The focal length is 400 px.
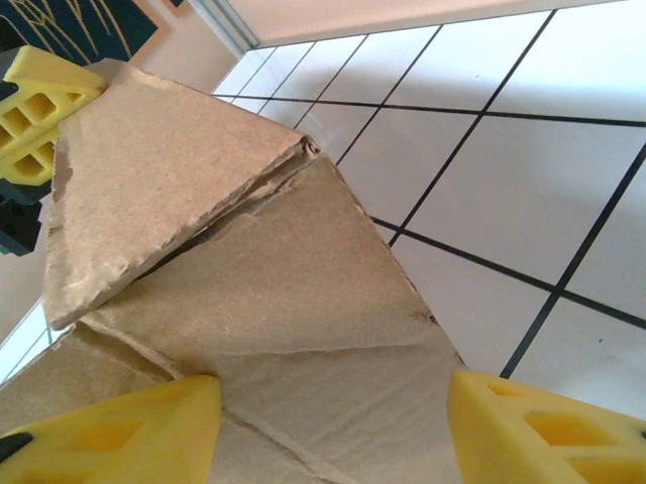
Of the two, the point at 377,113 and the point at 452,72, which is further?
the point at 377,113

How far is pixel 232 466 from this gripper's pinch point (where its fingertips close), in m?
0.038

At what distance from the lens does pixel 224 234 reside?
8.0 centimetres

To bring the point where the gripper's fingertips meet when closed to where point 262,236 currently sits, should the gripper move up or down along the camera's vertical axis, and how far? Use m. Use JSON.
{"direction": "up", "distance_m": 0.036}

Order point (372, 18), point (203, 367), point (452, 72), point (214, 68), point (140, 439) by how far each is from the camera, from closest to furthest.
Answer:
1. point (140, 439)
2. point (203, 367)
3. point (452, 72)
4. point (372, 18)
5. point (214, 68)

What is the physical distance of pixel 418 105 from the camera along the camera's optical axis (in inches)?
12.37

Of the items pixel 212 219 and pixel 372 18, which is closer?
pixel 212 219

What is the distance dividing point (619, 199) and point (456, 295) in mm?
88

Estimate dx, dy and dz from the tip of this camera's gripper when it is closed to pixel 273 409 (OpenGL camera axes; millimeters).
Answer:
(-14, -6, -5)

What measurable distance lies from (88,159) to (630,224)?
221 millimetres

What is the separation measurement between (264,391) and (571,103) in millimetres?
241

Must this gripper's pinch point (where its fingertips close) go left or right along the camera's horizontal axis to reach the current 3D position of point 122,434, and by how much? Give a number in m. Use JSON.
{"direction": "left", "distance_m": 0.038}

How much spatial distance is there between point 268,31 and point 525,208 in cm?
57.0

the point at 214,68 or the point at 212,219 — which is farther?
the point at 214,68

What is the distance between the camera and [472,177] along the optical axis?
0.802 feet

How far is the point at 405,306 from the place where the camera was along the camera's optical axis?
0.092 metres

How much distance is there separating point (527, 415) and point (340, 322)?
1.56 inches

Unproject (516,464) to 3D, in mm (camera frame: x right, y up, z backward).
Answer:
(30, -34, -61)

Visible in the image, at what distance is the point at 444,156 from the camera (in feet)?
0.879

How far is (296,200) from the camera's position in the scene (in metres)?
0.081

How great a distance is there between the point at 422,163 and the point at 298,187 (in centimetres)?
21.5

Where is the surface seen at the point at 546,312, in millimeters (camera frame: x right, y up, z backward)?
(102, -30, -180)

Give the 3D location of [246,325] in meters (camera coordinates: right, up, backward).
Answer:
(-0.016, -0.017, -0.084)

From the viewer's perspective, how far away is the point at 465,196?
0.241 metres

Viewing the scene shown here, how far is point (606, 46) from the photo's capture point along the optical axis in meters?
0.238

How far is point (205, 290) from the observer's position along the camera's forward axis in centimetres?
8.2

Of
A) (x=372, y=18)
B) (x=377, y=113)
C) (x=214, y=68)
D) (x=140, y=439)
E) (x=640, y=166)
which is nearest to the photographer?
(x=140, y=439)
